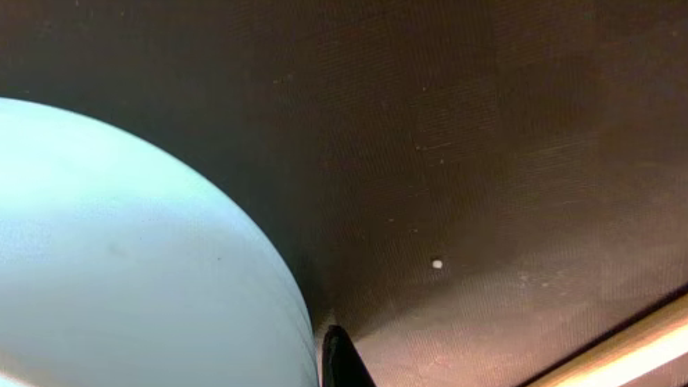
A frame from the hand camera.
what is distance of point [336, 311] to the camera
~9.1 centimetres
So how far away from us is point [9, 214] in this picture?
~5.6 centimetres
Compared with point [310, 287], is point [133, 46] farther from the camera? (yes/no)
no
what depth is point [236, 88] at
~6.5 centimetres
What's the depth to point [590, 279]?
~8.2 centimetres
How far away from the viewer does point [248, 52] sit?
~6.2 centimetres
